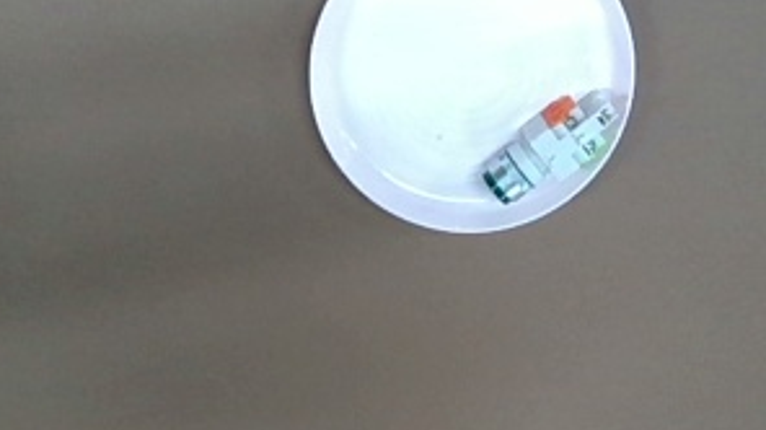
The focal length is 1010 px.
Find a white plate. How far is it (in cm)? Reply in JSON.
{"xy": [474, 19], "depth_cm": 57.2}
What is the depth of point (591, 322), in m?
0.628
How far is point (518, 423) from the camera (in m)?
0.646
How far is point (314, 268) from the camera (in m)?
0.614
